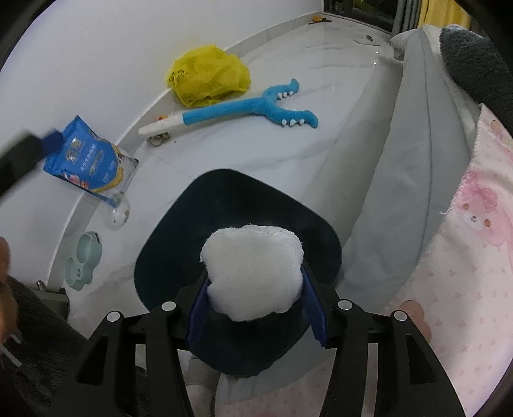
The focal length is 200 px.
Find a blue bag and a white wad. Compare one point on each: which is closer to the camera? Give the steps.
Blue bag: at (91, 160), depth ≈ 47.4 cm
White wad: at (253, 275), depth ≈ 9.5 cm
Depths: 9.5 < 47.4
Closer to the camera: white wad
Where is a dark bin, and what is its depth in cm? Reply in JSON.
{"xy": [167, 250], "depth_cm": 26.9}
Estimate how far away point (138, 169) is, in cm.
67.0
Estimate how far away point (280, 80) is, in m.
0.718
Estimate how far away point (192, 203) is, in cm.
27.8
